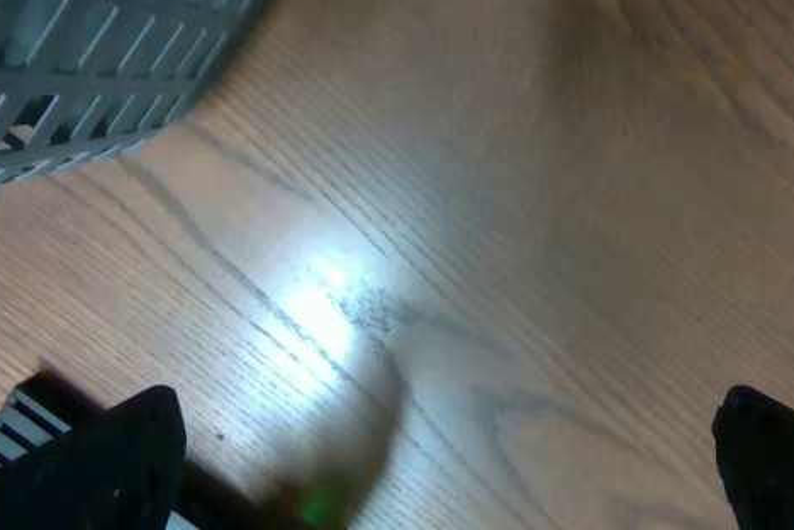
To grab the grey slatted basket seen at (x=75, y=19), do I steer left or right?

left

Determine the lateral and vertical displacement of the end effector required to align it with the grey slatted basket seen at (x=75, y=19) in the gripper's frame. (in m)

0.112 m to the left, 0.055 m up

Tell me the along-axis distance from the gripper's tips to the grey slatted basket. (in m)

0.106 m

